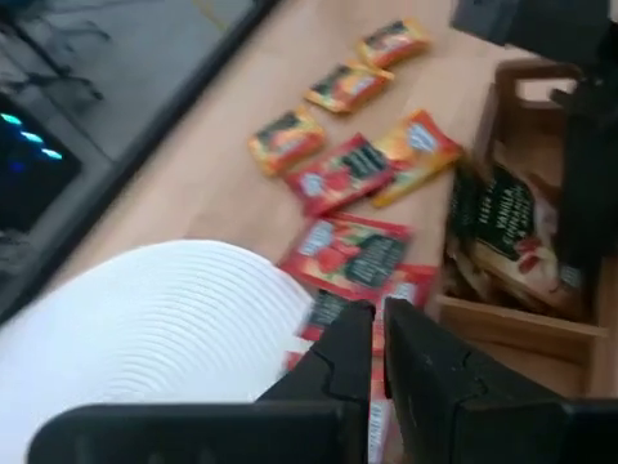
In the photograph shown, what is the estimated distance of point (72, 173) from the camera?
2.262m

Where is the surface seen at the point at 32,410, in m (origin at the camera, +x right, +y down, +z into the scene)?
(-0.197, 0.128, 0.307)

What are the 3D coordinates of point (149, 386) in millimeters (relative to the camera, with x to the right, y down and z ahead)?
(-106, 103, 283)

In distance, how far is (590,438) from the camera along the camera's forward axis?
0.034m

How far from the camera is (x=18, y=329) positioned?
1.186 ft

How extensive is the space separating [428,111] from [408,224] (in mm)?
116

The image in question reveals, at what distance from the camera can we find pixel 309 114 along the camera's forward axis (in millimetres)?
394

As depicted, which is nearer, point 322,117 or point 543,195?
point 543,195

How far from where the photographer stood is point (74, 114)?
8.965 ft

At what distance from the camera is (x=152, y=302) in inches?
12.90

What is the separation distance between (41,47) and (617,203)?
384.9cm

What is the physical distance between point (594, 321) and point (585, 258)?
0.091 feet

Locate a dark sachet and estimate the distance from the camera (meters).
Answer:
(504, 232), 0.187 meters

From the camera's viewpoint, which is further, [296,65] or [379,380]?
[296,65]

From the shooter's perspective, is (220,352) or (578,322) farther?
(220,352)

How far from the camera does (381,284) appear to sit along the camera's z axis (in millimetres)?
255

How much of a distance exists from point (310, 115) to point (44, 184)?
2231mm

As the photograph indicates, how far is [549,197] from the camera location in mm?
192
